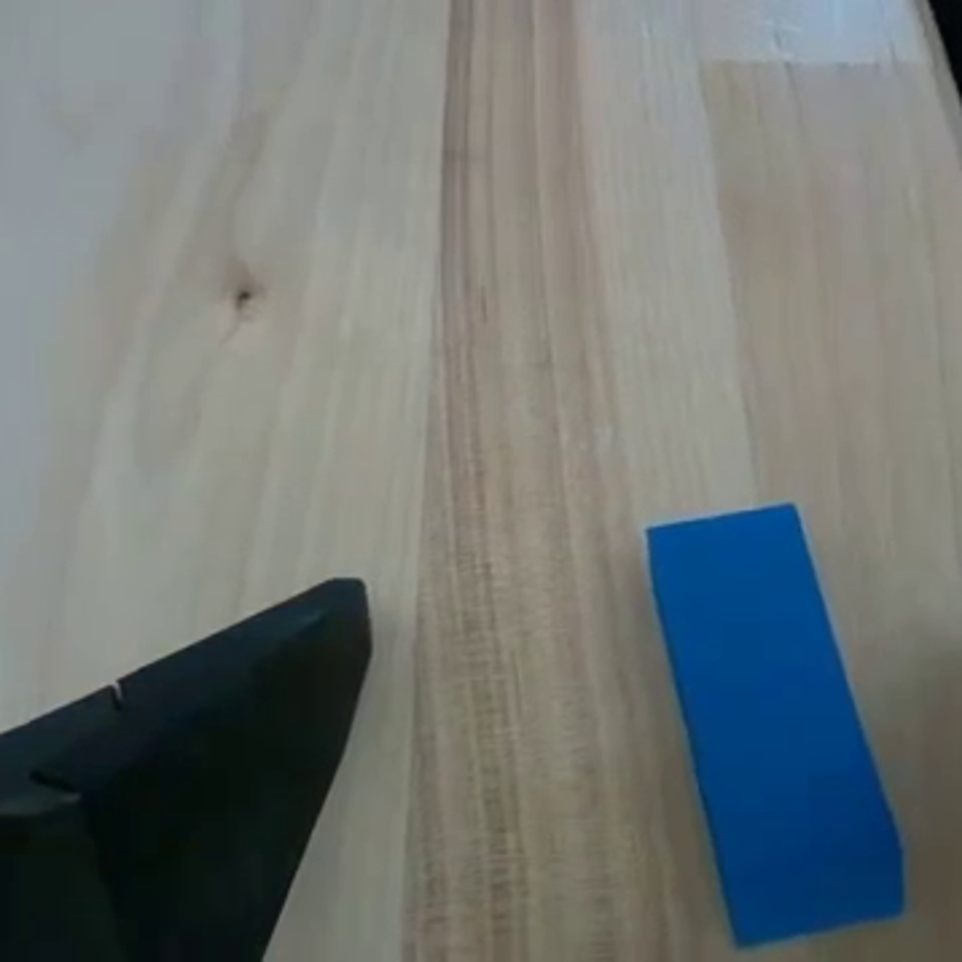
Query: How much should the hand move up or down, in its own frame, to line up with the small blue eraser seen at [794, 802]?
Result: Down by 1.4 centimetres.
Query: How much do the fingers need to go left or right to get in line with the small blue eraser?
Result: Right by 1.3 centimetres.
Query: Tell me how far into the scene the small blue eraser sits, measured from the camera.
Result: About 10.2 centimetres.
